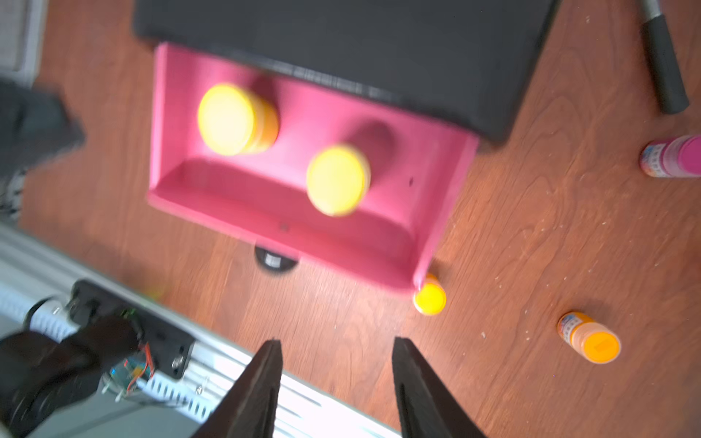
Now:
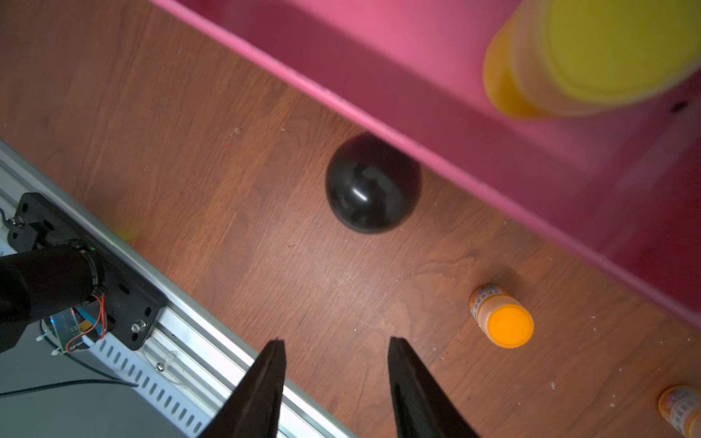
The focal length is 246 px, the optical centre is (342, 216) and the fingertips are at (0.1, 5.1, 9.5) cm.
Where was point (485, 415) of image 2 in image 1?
[442, 368]
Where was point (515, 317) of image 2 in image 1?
[432, 292]
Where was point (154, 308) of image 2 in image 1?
[185, 346]
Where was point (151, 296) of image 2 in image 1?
[181, 337]
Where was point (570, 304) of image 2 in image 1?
[478, 272]
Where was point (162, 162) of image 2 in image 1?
[171, 236]
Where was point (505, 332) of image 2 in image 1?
[428, 304]
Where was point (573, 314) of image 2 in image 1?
[482, 279]
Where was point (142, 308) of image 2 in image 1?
[177, 348]
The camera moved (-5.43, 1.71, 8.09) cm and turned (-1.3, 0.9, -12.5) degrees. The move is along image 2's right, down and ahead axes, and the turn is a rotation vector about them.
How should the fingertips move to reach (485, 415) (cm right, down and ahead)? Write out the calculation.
Same point in image 1: (442, 368)
Lens distortion: small
Without the rotation = (442, 368) rotated by (1.3, -0.9, 12.5) degrees = (402, 377)
Parallax in x = 402 − 485 = -83 px
Pixels from centre = 402 − 342 = 60 px
Depth = (focal length × move right − pixels from centre × move ahead) / parallax = (246 × (-5.43) − 60 × 8.09) / (-83) = (-1335.78 − 485.4) / (-83) = -1821.18 / (-83) = 21.9 cm
Right of the camera ≈ 12.8 cm
Down from the camera ≈ 16.5 cm
Offset = (right, down, depth) − fingertips = (12.8, 16.5, 21.9) − (0.1, 5.1, 9.5) = (12.7, 11.4, 12.4) cm
Between the fingers? no
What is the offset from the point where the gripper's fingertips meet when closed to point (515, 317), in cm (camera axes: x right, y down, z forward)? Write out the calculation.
Same point in image 1: (432, 292)
Lens distortion: small
Without the rotation = (432, 292) rotated by (1.3, -0.9, 12.5) degrees = (409, 303)
Parallax in x = 409 − 515 = -106 px
Pixels from centre = 409 − 342 = 67 px
Depth = (focal length × move right − pixels from centre × move ahead) / parallax = (246 × (-5.43) − 67 × 8.09) / (-106) = (-1335.78 − 542.03) / (-106) = -1877.81 / (-106) = 17.7 cm
Right of the camera ≈ 12.5 cm
Down from the camera ≈ 6.7 cm
Offset = (right, down, depth) − fingertips = (12.5, 6.7, 17.7) − (0.1, 5.1, 9.5) = (12.4, 1.6, 8.2) cm
Between the fingers? no
